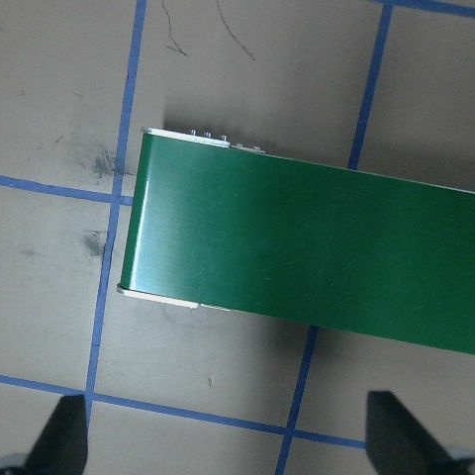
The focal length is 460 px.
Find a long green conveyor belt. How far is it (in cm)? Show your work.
Pixel: (308, 242)
Edge pixels: (308, 323), (335, 168)
Size in the image = √((335 - 308)² + (323 - 168)²) = 157 px
True size ≈ 14.6 cm
Distance = focal length · true size / size in the image = 460 · 14.6 / 157 = 42.8 cm
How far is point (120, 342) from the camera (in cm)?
52.6
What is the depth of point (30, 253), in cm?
51.3
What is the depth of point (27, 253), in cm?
51.3
